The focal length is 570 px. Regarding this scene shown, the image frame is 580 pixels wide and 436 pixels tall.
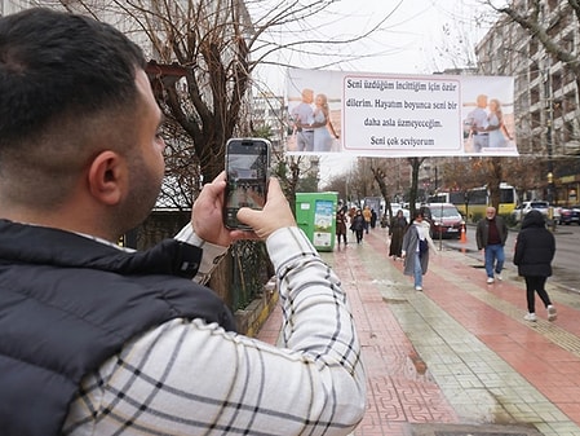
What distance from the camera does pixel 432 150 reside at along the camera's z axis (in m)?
6.39

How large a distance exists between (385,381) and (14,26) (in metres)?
5.42

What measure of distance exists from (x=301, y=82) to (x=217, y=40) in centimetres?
121

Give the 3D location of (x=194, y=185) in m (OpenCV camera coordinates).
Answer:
(-1.03, -0.35, 6.13)

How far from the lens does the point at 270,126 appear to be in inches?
299

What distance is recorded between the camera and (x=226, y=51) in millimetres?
5224

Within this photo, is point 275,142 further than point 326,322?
Yes

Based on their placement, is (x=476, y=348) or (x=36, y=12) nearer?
(x=36, y=12)

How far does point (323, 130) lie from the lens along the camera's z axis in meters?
6.33

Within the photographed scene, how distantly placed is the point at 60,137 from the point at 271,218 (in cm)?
51

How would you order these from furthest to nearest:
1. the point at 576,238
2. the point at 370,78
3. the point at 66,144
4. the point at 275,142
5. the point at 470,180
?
the point at 470,180 → the point at 576,238 → the point at 275,142 → the point at 370,78 → the point at 66,144

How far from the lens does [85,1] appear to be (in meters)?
5.07

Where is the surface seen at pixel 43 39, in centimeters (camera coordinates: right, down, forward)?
(-42, -30, 96)

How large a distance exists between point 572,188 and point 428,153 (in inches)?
2168

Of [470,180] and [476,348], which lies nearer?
[476,348]

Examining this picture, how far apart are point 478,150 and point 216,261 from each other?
5702 mm

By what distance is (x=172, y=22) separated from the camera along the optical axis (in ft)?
16.0

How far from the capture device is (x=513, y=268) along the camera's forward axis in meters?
16.6

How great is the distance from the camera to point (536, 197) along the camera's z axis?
209ft

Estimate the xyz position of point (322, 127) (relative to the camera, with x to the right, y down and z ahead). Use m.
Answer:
(0.36, -1.01, 6.33)

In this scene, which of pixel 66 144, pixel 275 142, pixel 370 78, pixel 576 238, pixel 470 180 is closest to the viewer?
pixel 66 144

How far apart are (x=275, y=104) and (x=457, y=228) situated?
25398mm

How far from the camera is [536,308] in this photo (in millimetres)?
9708
